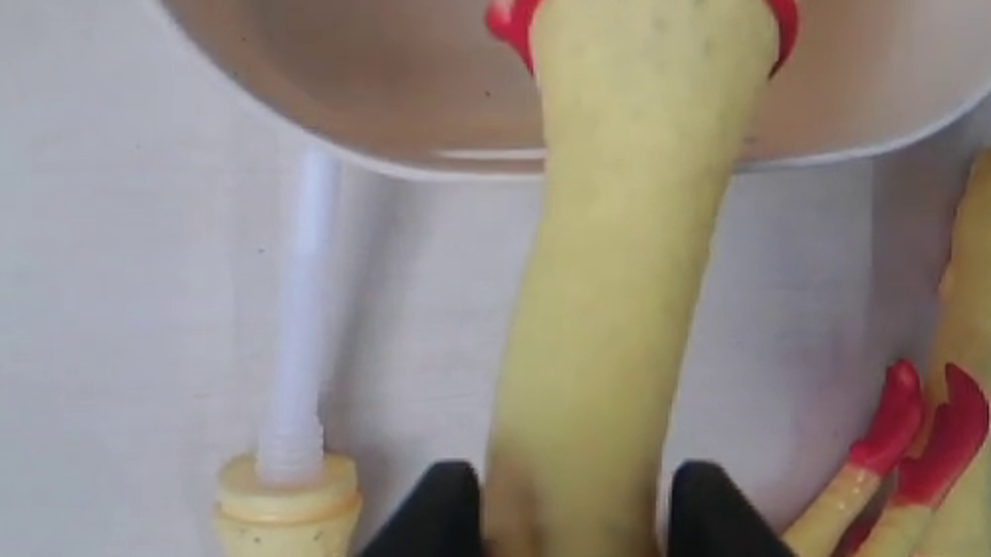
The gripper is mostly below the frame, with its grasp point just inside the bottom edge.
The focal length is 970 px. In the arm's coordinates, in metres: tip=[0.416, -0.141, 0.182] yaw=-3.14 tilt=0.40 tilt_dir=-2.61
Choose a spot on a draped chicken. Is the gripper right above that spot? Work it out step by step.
Draped chicken: at (621, 236)
Going straight down, the gripper lands at: (581, 531)
Gap right in the image ≈ 0.006 m
Gap up in the image ≈ 0.036 m
Image right, in the arm's axes = (cos(yaw), sin(yaw)) = (cos(-3.14), sin(-3.14)) = (-1.000, -0.002)
Image up, in the arm's axes = (-sin(yaw), cos(yaw)) = (0.002, -1.000)
Move = gap right × image right + gap up × image up = 0.006 × (-1.000, -0.002) + 0.036 × (0.002, -1.000) = (-0.006, -0.036) m
Target = tip + move = (0.416, -0.141) + (-0.006, -0.036) = (0.410, -0.177) m
Distance to move = √((-0.006)² + (-0.036)²) = 0.036 m
Lined up (within 0.02 m)? 0.036 ≥ 0.02, so no
